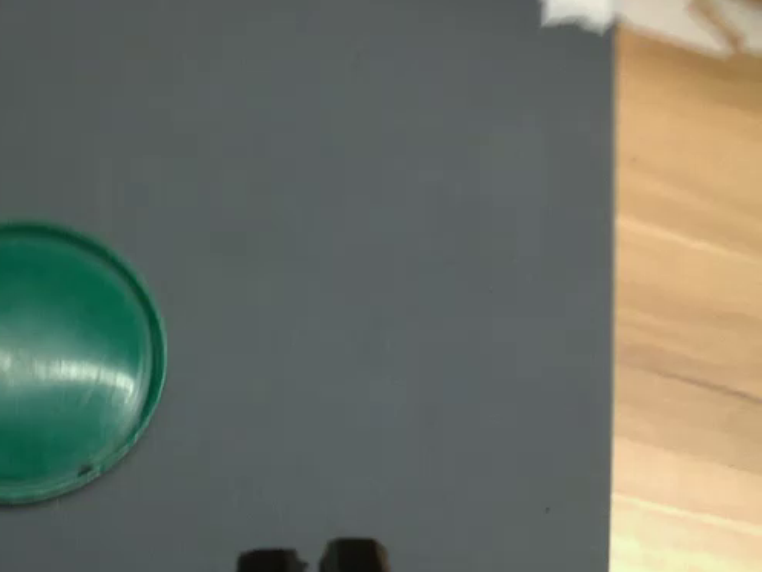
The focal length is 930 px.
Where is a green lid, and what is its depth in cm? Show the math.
Pixel: (13, 359)
Endpoints: (12, 224), (12, 503)
Size in pixels = 503 − 224 = 279 px
Actual size ≈ 8.8 cm
Depth = focal length × actual size / size in pixels = 930 × 8.8 / 279 = 29.3 cm
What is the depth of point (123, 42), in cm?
34.6
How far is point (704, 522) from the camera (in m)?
0.32
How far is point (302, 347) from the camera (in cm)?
31.0
